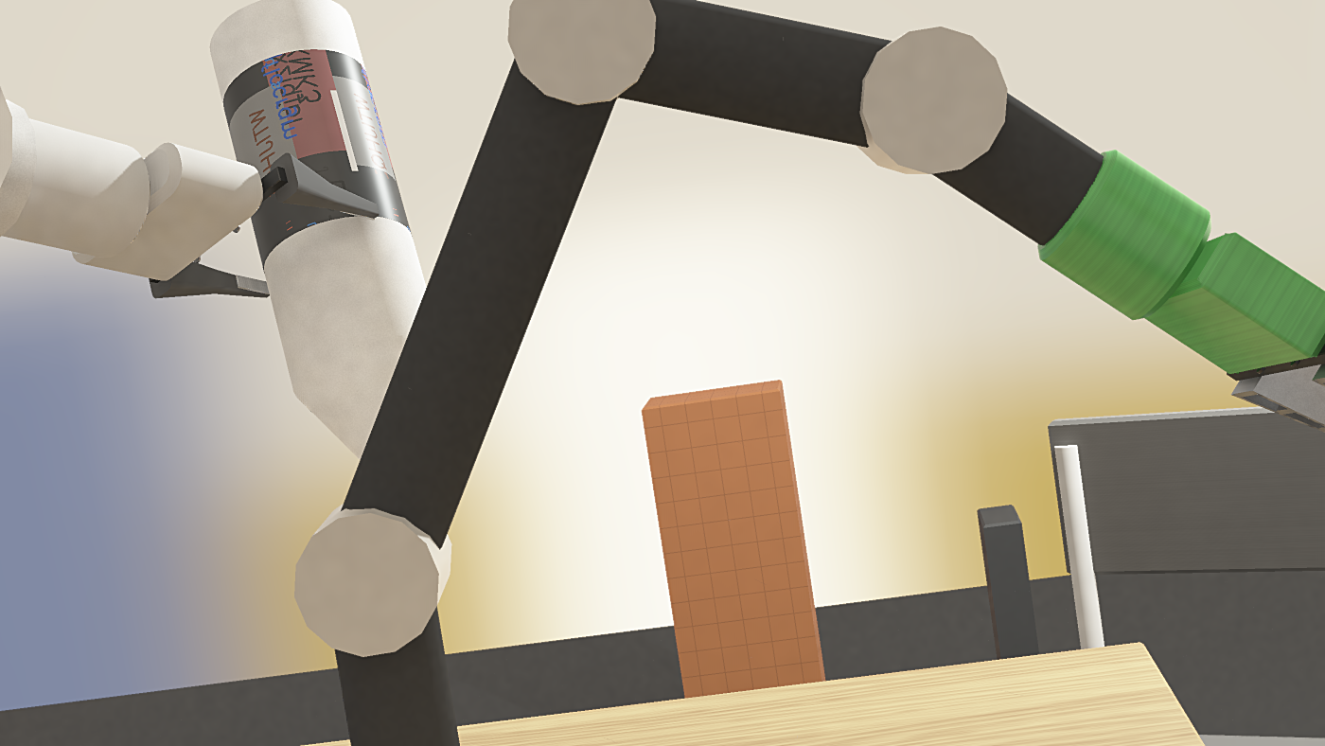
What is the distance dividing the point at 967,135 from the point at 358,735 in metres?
0.329

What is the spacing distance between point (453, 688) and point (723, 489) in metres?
1.434

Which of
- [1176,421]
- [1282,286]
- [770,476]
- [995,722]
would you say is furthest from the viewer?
[770,476]

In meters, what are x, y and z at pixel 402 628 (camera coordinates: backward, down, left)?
(-0.756, 0.097, 0.099)

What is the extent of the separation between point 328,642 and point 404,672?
33mm

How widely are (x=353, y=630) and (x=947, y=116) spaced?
0.975 ft

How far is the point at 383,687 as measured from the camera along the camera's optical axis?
767 mm

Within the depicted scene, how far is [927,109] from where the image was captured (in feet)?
2.466

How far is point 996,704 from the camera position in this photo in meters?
1.027

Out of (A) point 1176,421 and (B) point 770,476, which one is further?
(B) point 770,476

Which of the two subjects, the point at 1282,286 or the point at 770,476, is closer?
the point at 1282,286

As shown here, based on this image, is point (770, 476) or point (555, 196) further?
point (770, 476)

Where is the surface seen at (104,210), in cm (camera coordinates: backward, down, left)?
(-100.1, -8.2, 28.0)

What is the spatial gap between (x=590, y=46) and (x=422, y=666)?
9.69 inches

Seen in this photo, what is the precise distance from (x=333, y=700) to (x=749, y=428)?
69.14 inches

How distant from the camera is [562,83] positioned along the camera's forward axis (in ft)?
2.419

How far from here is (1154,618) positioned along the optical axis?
4698 mm

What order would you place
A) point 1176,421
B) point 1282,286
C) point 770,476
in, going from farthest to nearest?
point 770,476
point 1176,421
point 1282,286

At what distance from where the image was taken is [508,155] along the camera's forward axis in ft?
2.461

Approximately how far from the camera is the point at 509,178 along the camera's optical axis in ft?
2.461

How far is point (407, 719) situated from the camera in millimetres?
769

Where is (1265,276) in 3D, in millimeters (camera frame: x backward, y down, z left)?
(-745, -36, -226)

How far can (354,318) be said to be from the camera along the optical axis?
1100 millimetres
